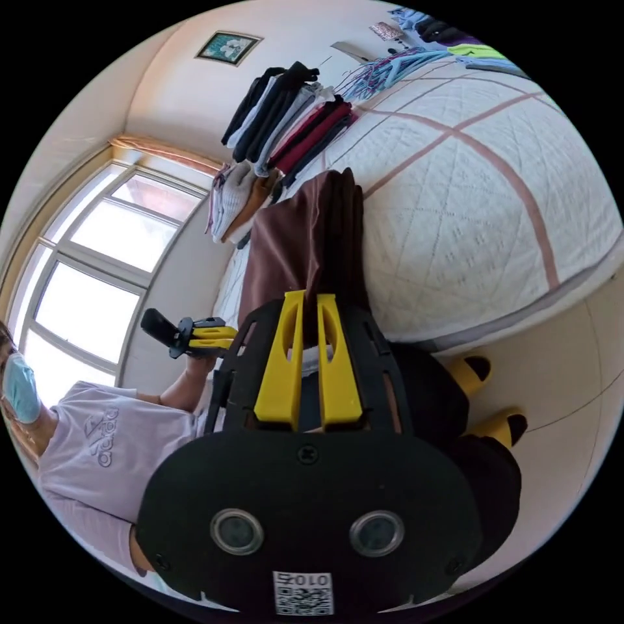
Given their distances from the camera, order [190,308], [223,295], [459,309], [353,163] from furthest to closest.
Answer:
[190,308], [223,295], [353,163], [459,309]

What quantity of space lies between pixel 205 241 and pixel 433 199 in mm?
1838

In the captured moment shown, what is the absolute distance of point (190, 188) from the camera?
5.733ft

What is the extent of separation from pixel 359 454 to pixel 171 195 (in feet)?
9.683

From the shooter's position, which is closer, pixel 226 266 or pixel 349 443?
pixel 349 443

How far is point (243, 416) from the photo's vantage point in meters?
0.059

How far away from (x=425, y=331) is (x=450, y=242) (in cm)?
9.7

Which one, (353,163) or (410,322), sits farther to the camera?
(353,163)

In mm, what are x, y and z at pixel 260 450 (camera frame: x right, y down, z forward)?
(-15, 39, 45)

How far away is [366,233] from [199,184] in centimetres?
284.2

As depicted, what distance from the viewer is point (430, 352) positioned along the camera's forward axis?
193mm

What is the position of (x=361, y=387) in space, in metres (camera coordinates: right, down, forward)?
(0.020, 0.027, 0.069)

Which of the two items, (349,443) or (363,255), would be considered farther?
(363,255)

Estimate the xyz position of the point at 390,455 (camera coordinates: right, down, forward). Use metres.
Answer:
(0.024, 0.041, 0.043)

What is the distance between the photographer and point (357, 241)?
17.7 cm

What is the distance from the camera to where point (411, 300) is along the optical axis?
16.0 cm

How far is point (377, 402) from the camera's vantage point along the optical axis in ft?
0.210

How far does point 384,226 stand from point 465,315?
0.119 meters

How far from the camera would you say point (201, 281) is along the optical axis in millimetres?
1342

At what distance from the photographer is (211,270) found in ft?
4.614

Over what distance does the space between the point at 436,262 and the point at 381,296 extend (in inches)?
2.45

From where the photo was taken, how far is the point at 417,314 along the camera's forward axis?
0.165 meters

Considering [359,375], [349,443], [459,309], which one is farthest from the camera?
[459,309]
